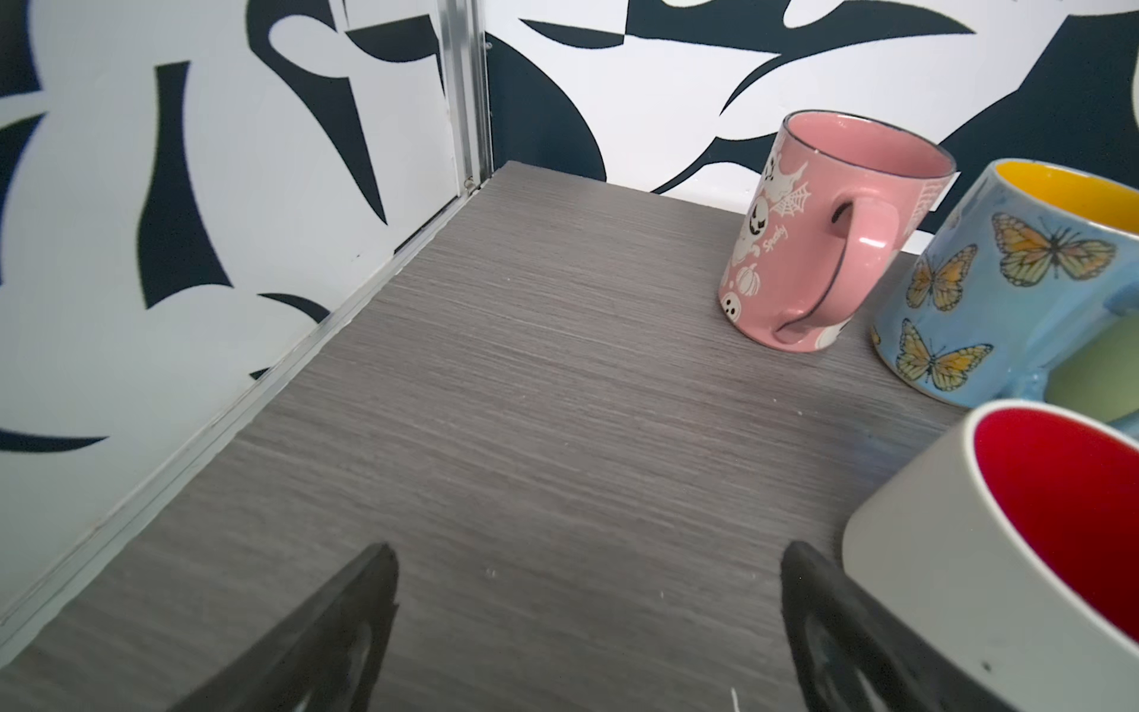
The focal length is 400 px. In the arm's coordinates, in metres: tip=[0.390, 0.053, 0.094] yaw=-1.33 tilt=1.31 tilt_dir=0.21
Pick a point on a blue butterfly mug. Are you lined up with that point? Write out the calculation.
Blue butterfly mug: at (986, 295)
Spot straight below the gripper: (559, 660)
Gap right in the picture ≈ 0.216 m
Gap up in the picture ≈ 0.131 m
Picture right, in the arm's axes = (cos(yaw), sin(yaw)) = (cos(-1.33), sin(-1.33)) = (0.238, -0.971)
Picture up, in the arm's axes = (-sin(yaw), cos(yaw)) = (0.971, 0.238)
Move = gap right · picture right + gap up · picture up = 0.216 · (0.238, -0.971) + 0.131 · (0.971, 0.238) = (0.179, -0.179) m
Goal = tip + move = (0.390, 0.053) + (0.179, -0.179) = (0.569, -0.126) m
Length of the move = √(0.179² + (-0.179)²) = 0.253 m
Lined up (within 0.02 m)? 0.253 ≥ 0.02, so no
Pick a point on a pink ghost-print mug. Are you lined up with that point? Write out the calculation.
Pink ghost-print mug: at (801, 247)
Spot straight below the gripper: (559, 660)
Gap right in the picture ≈ 0.122 m
Gap up in the picture ≈ 0.156 m
Picture right, in the arm's axes = (cos(yaw), sin(yaw)) = (cos(-1.33), sin(-1.33)) = (0.238, -0.971)
Picture up, in the arm's axes = (-sin(yaw), cos(yaw)) = (0.971, 0.238)
Move = gap right · picture right + gap up · picture up = 0.122 · (0.238, -0.971) + 0.156 · (0.971, 0.238) = (0.181, -0.081) m
Goal = tip + move = (0.390, 0.053) + (0.181, -0.081) = (0.571, -0.028) m
Length of the move = √(0.181² + (-0.081)²) = 0.198 m
Lined up (within 0.02 m)? 0.198 ≥ 0.02, so no
